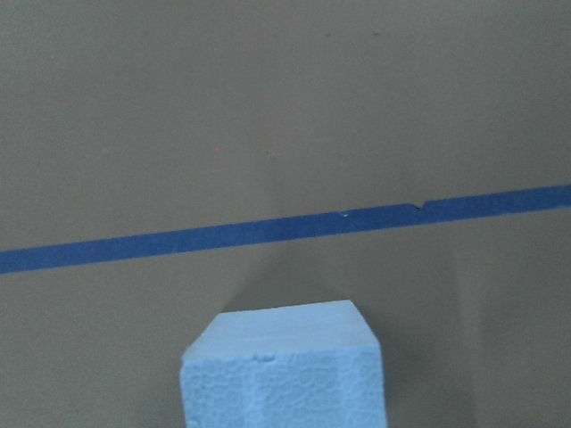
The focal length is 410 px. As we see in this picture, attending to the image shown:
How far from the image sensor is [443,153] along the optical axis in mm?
172

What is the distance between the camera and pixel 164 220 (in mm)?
175

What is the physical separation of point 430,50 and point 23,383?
0.736 feet

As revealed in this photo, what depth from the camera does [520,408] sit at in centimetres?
17.2

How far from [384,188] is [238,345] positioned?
89 mm

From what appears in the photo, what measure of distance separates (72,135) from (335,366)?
0.143 meters

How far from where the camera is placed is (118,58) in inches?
6.84

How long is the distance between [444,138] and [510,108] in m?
0.030

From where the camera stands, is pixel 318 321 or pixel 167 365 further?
pixel 167 365

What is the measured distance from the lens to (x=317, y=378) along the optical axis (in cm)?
11.2

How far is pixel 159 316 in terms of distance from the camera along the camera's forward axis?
0.579ft

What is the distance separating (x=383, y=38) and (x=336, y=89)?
0.028 metres

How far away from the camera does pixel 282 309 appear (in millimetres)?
169

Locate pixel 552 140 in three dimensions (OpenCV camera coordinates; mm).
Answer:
(110, -31, 170)

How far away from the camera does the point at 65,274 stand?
0.581ft

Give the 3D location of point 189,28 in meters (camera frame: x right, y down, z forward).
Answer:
(-0.040, -0.078, 0.173)

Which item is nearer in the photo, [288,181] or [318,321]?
[318,321]

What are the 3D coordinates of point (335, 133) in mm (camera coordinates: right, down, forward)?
(21, -34, 173)

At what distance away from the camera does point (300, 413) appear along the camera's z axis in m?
0.112

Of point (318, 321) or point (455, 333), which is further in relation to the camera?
point (455, 333)
